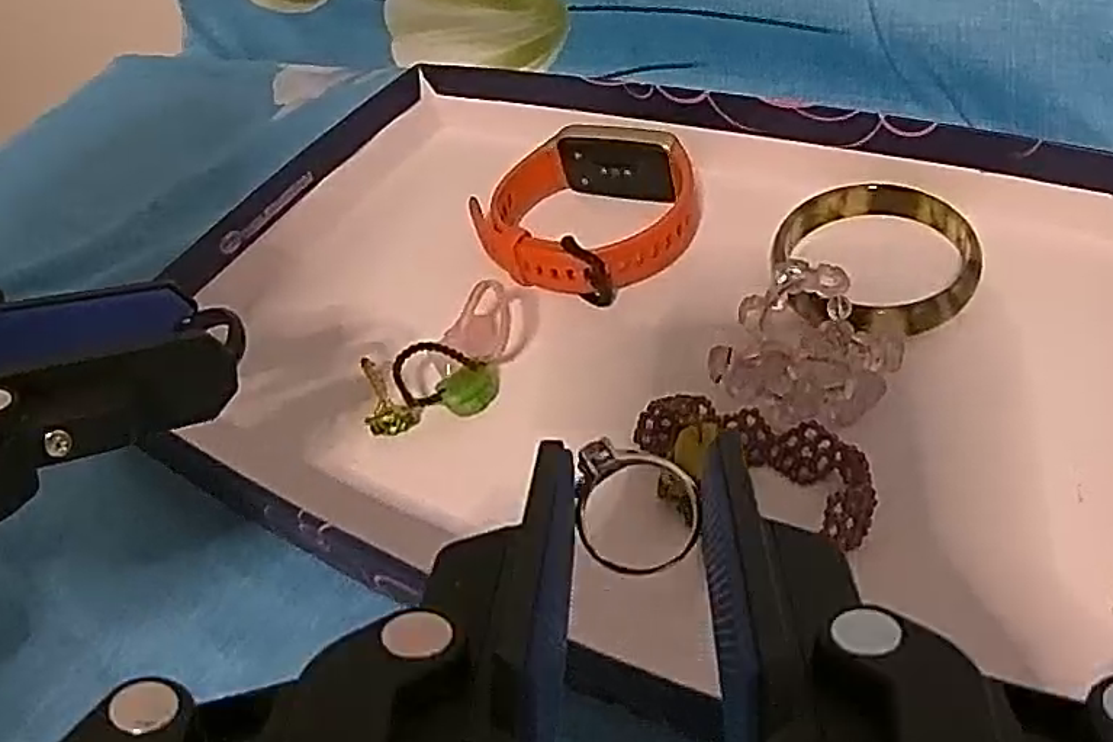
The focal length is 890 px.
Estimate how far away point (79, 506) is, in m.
0.23
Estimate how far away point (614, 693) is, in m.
0.16
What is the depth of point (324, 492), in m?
0.22
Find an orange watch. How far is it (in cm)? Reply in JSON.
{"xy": [623, 164], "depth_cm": 29.2}
